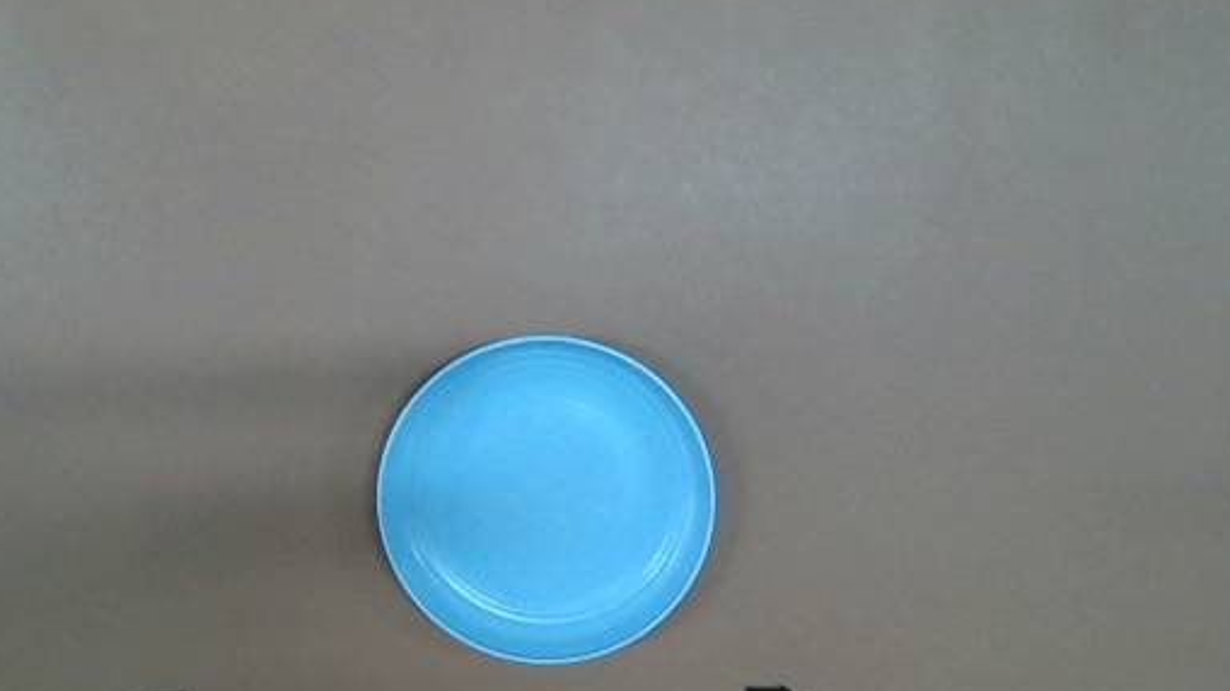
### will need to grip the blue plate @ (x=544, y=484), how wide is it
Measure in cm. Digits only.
19.6

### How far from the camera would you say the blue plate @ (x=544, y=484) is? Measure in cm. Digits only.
56.3

